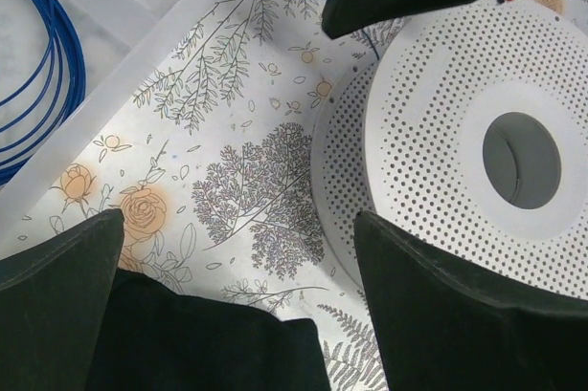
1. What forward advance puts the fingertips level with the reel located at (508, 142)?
Still 4 inches.
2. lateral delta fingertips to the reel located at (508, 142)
Just about 6 inches right.
